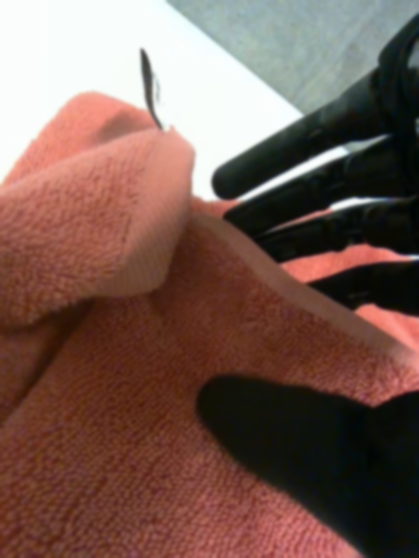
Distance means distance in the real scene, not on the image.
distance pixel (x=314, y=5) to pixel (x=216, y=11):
14.9 centimeters.
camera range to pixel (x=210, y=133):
40.8 centimeters.
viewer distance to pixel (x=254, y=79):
56.4 centimeters.
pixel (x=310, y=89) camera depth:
58.1 centimeters.
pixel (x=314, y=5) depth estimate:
50.5 centimeters.
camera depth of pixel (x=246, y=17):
52.9 centimeters.
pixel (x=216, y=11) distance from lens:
53.0 centimeters.
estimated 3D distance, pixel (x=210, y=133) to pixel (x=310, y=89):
28.7 centimeters.
